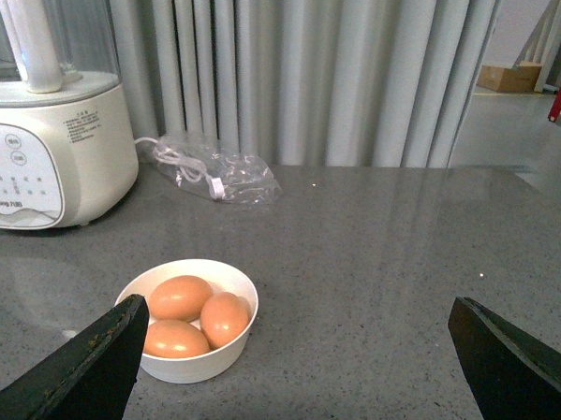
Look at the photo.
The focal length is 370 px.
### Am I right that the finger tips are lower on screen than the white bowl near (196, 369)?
no

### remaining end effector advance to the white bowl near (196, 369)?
10.7 centimetres

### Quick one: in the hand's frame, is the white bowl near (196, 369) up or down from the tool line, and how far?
down by 16.0 centimetres

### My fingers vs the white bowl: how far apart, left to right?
left by 5.7 centimetres

